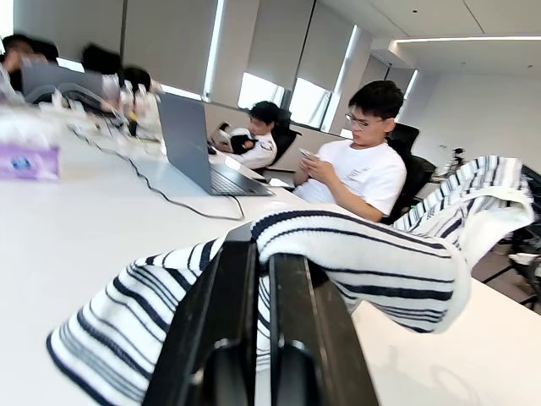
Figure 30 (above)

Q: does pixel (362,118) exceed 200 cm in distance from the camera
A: no
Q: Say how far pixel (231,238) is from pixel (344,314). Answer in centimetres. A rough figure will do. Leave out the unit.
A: 4
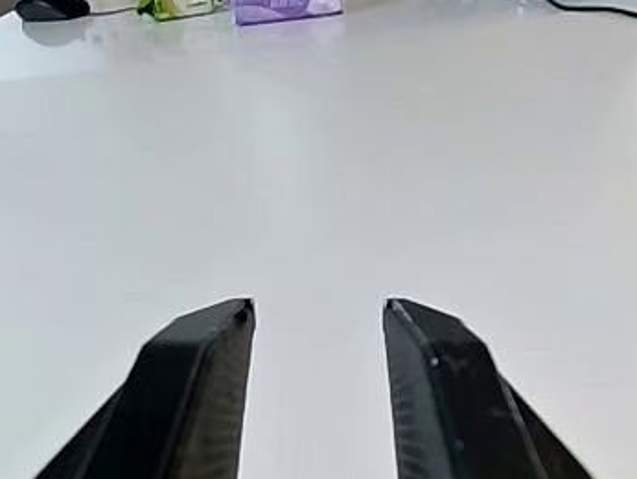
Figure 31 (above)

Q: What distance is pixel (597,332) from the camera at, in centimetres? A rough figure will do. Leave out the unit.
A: 19
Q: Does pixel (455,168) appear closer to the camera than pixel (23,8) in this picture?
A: yes
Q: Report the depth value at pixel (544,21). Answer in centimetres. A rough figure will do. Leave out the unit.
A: 48
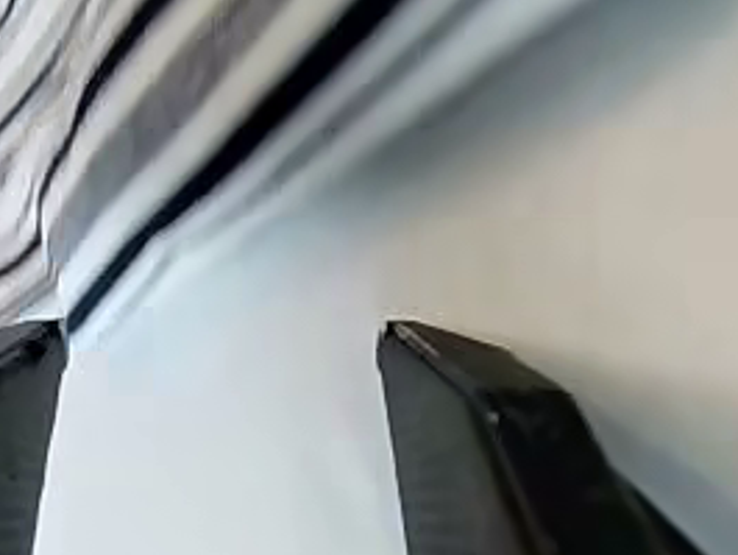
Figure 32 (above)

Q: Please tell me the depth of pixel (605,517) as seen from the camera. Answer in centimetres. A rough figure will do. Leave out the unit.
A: 6
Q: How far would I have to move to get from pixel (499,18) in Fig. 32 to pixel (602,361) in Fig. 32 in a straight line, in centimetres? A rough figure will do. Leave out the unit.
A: 4
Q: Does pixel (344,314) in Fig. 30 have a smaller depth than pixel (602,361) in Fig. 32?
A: yes
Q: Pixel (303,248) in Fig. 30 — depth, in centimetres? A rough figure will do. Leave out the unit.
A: 8
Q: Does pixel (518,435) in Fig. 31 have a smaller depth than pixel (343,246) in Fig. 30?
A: yes
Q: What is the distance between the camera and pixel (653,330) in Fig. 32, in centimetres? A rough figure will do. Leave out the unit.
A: 9
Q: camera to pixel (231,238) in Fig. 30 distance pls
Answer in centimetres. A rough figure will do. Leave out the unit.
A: 8
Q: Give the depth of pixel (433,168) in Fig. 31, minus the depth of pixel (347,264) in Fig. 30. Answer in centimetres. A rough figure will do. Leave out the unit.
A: 21
